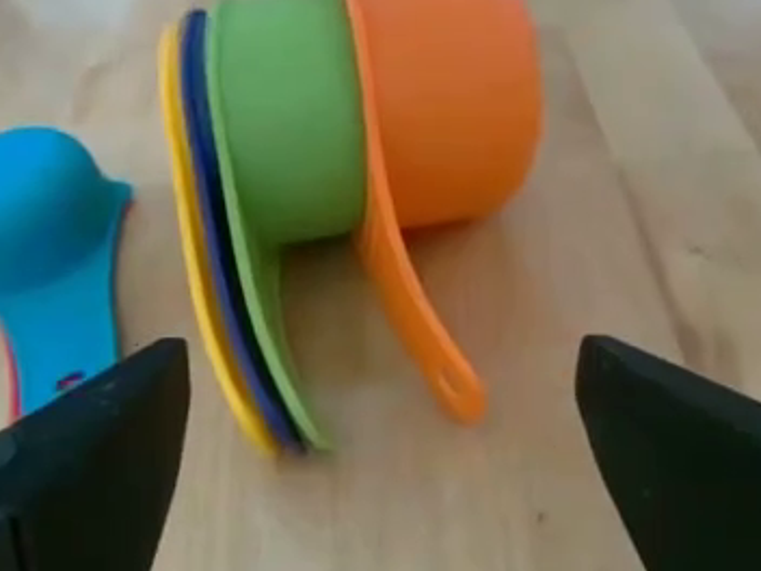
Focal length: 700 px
fingertips—the green cup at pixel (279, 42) distance, in mm?
Answer: The fingertips are 110 mm from the green cup.
